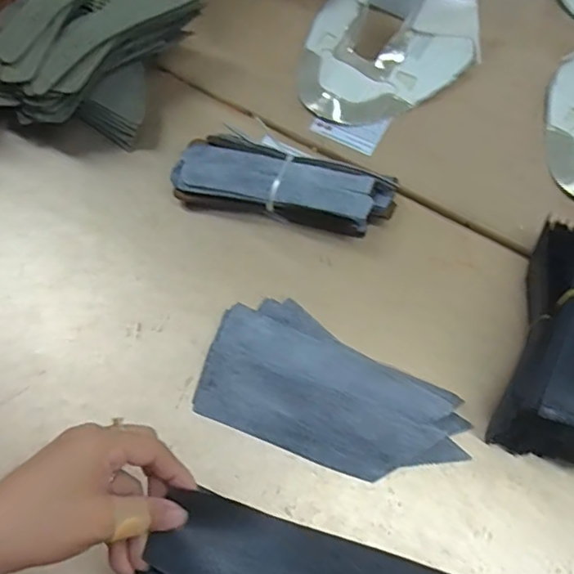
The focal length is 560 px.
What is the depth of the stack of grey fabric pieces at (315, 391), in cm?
46.0
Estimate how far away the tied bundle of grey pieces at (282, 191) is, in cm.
53.5
